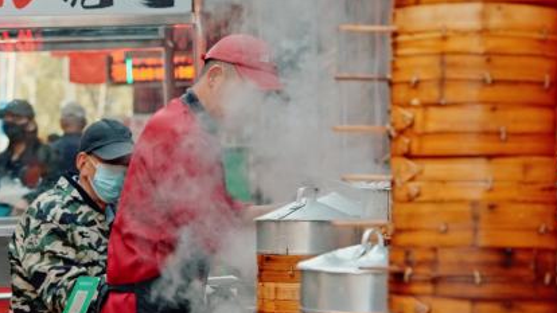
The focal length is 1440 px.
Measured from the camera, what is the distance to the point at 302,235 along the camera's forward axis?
483 cm

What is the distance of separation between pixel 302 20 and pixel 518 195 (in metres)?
6.64

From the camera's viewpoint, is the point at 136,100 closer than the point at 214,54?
No

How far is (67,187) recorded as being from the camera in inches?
280

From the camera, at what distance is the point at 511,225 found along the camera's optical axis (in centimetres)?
343

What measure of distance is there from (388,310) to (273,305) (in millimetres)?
1264

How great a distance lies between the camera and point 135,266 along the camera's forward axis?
6.01 meters

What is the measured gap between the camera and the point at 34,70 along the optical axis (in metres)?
12.9

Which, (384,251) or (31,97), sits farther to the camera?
(31,97)

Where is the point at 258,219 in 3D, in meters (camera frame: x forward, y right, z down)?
(4.99, -0.07, 0.22)

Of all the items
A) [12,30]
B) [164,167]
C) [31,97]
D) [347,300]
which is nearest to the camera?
[347,300]

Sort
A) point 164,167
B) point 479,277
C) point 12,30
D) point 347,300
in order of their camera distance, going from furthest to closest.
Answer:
point 12,30
point 164,167
point 347,300
point 479,277

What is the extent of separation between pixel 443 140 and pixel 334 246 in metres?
1.48

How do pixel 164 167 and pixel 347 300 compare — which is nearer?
pixel 347 300

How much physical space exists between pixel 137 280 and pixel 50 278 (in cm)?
95

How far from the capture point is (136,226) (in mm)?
5999

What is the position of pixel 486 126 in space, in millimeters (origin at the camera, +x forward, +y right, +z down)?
(3445, 495, -70)

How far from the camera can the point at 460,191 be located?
3.44m

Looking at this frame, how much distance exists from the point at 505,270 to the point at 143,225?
2799 millimetres

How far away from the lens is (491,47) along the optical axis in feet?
11.3

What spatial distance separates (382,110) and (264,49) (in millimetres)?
4223

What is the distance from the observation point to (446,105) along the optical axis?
11.4 ft

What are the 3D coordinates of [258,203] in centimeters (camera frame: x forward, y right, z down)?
(901, -12, 29)
